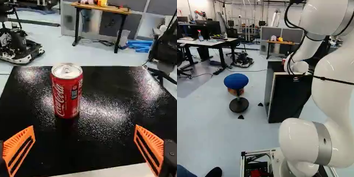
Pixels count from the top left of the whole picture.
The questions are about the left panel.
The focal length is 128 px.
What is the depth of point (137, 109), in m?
0.320
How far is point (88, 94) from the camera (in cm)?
34.8
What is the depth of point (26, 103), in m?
0.306
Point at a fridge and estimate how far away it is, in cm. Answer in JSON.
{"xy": [105, 150], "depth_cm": 23.5}
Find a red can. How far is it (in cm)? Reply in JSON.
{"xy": [67, 96], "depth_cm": 23.3}
